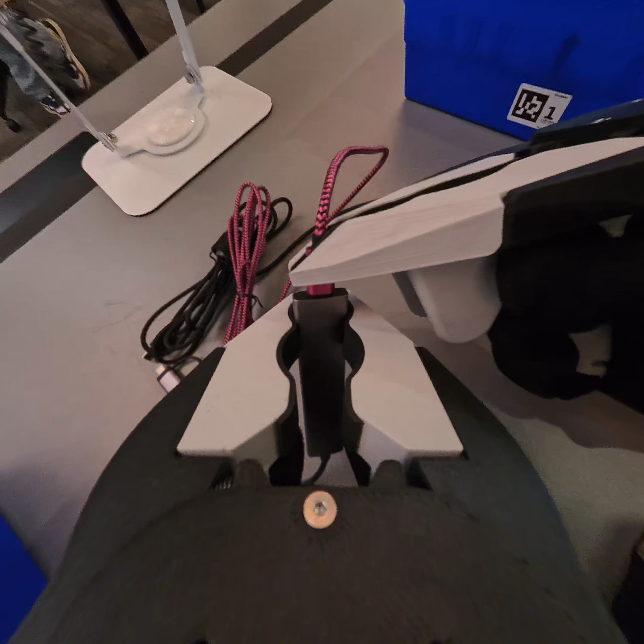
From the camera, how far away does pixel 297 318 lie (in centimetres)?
10.7

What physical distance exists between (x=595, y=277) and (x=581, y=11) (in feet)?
0.736

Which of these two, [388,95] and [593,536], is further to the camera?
[388,95]

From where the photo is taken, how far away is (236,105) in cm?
34.3

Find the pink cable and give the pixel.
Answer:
(244,251)

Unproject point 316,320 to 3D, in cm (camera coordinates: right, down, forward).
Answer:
(-0.2, -0.1, 10.7)

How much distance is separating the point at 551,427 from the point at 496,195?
186 millimetres

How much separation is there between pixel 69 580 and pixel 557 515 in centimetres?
8.7

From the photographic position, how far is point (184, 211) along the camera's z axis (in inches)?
11.83

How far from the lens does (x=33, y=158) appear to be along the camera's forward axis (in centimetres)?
38.1

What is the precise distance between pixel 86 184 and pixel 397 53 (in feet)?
1.387

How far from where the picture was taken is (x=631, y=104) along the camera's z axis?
0.102 meters

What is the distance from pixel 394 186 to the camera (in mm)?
266

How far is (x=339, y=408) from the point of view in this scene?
0.404ft

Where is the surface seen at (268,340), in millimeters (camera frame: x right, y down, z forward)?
(-19, 7, 98)

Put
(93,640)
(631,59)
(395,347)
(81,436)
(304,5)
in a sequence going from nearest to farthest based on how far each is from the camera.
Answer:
(93,640)
(395,347)
(631,59)
(81,436)
(304,5)

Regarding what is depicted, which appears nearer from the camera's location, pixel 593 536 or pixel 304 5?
pixel 593 536

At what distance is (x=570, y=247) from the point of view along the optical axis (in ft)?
0.263
